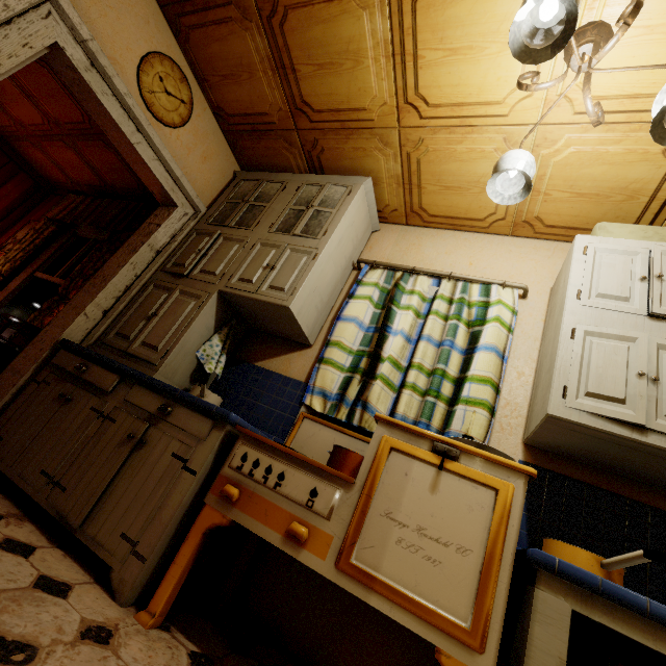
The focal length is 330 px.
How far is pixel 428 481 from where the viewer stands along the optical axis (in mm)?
1262

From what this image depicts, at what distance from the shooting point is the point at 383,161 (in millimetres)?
2535

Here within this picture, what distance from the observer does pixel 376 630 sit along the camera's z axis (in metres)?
1.56

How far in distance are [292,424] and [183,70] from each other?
2.75 metres

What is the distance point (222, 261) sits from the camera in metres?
2.49

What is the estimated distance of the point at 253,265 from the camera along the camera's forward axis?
2373mm

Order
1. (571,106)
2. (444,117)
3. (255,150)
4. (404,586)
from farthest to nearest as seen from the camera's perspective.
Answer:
1. (255,150)
2. (444,117)
3. (571,106)
4. (404,586)

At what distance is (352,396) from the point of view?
2.19 m

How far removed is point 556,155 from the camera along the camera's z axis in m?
2.02

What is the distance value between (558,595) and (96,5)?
358 centimetres

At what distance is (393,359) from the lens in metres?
2.19

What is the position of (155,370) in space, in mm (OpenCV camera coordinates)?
(-1109, 237, 2082)

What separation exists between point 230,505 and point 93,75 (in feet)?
8.54

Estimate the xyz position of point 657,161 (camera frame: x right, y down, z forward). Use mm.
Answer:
(1789, -945, 1838)

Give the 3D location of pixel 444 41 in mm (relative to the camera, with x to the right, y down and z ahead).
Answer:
(601, -1569, 1790)

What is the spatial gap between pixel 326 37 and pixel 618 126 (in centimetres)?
172

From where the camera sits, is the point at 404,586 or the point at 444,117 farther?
the point at 444,117

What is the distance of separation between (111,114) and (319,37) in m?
1.42

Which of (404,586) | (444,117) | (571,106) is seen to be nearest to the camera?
(404,586)

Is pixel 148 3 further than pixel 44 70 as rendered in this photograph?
No

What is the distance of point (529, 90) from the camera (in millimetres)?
1542

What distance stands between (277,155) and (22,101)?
3381mm
